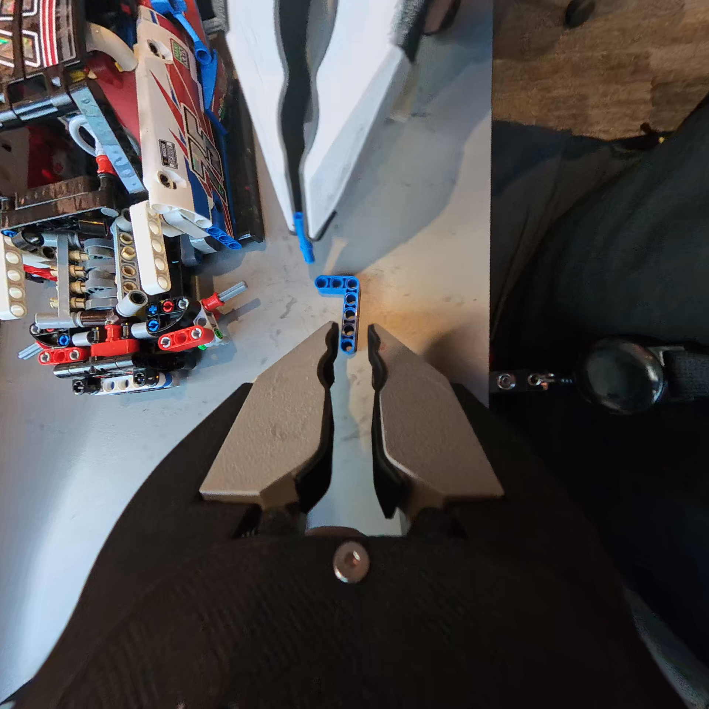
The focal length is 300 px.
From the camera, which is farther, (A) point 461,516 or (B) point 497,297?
(B) point 497,297

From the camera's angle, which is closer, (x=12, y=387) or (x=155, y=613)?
(x=155, y=613)

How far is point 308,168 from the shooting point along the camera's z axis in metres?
0.106

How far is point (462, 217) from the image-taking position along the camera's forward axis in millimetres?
156

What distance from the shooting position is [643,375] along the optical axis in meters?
0.118

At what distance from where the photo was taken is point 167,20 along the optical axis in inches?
5.50

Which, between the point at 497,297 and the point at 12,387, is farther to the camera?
the point at 497,297

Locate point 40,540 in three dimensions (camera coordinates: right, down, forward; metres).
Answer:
(-0.174, 0.103, 0.164)

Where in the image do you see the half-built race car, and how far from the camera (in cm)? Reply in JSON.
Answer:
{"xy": [126, 199], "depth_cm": 13.2}

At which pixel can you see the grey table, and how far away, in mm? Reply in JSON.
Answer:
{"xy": [115, 441], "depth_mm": 166}

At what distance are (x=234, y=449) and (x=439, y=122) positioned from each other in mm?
191

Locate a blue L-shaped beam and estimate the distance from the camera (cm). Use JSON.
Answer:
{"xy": [345, 307], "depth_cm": 15.1}

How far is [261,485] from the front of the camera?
65mm

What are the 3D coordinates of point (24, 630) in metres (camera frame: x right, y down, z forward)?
(-0.177, 0.148, 0.160)

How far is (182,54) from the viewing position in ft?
0.466

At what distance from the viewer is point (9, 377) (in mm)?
178

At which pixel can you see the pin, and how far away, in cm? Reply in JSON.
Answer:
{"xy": [304, 239], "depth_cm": 13.1}

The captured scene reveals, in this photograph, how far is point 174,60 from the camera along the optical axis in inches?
5.43

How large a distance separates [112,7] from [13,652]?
0.320 meters

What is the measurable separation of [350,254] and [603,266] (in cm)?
12.8

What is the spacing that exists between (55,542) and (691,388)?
0.308 metres
